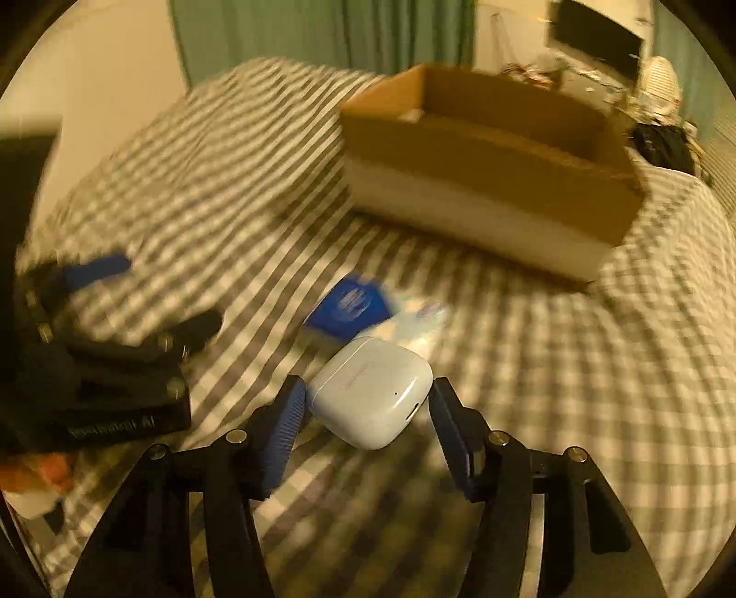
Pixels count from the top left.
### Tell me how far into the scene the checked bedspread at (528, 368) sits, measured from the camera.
134 mm.

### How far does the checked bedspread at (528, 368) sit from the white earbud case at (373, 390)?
88 mm.

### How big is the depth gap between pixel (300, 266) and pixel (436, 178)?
46 mm.

